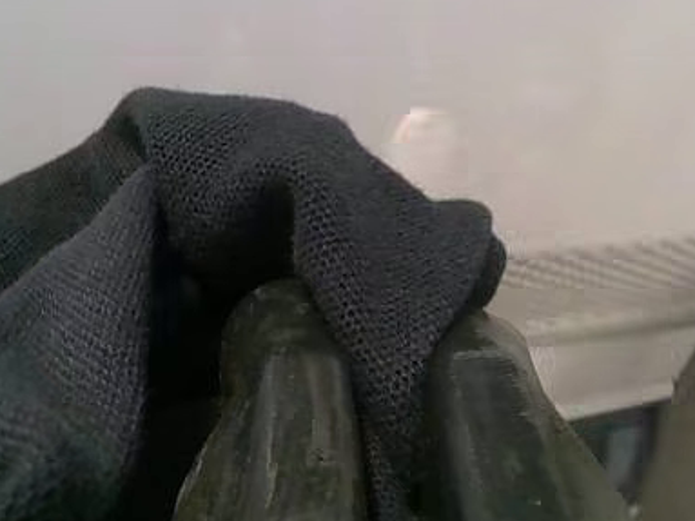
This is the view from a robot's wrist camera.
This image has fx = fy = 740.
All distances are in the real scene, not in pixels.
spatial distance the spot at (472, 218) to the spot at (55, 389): 5.1 cm
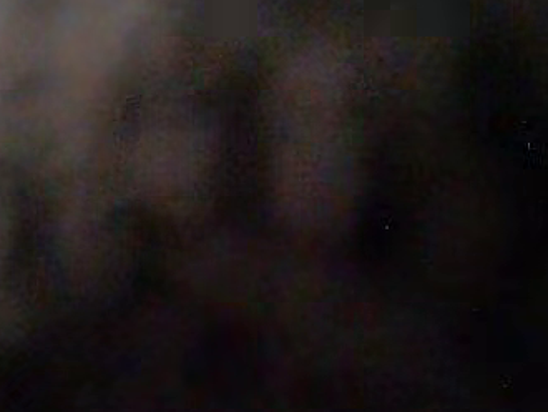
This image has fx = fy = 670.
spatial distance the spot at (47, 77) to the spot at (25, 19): 0.7 cm
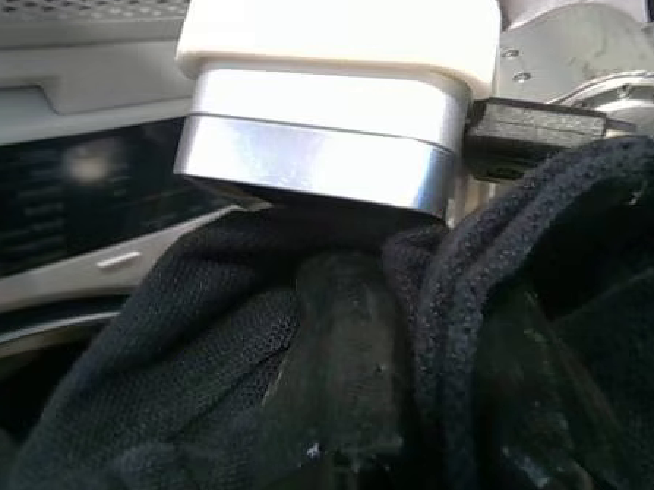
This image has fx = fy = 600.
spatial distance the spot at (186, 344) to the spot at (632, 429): 7.1 cm
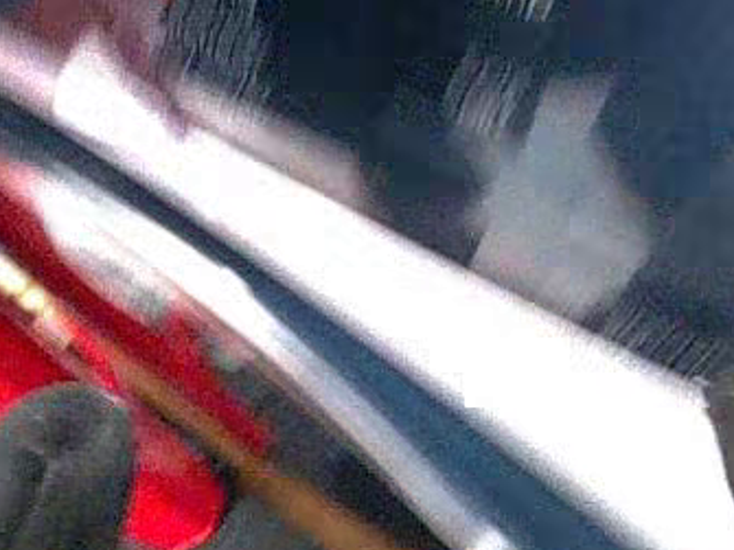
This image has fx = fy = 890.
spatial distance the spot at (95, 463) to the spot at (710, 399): 6.8 cm
